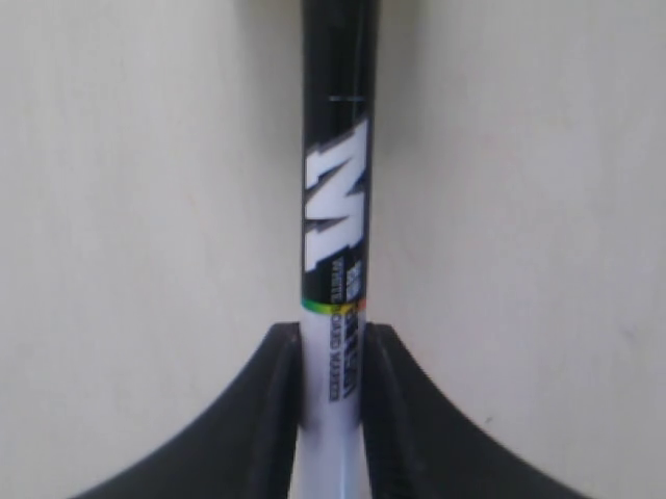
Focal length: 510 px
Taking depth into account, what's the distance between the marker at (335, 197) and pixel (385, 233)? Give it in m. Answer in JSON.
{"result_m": 0.069}
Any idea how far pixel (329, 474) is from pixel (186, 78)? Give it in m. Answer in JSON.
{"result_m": 0.120}
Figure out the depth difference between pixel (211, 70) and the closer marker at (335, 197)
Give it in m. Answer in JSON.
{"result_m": 0.063}
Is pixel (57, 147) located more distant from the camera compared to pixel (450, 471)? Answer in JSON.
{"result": true}
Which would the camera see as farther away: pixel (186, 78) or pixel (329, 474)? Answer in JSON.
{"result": "pixel (186, 78)"}
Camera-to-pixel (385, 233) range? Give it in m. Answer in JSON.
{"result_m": 0.164}
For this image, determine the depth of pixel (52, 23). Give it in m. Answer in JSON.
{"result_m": 0.162}
